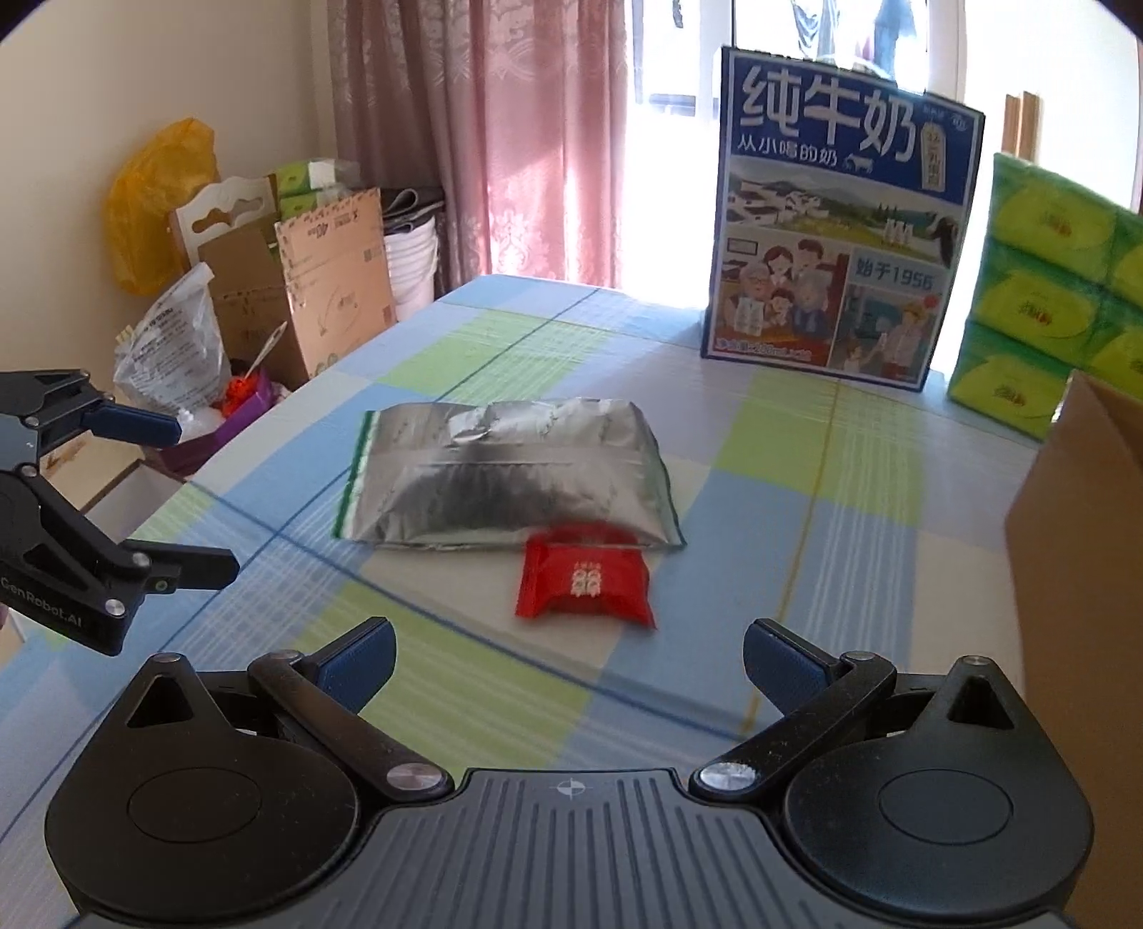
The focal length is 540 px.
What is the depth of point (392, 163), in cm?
144.8
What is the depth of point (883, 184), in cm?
31.7
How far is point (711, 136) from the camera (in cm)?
118.8
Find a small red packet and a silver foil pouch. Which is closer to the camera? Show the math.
Small red packet: at (565, 579), depth ≈ 25.2 cm
Silver foil pouch: at (442, 475), depth ≈ 27.9 cm
Compare the depths: 25.2 < 27.9
Answer: small red packet
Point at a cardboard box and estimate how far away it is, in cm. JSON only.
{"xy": [315, 272], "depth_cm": 97.6}
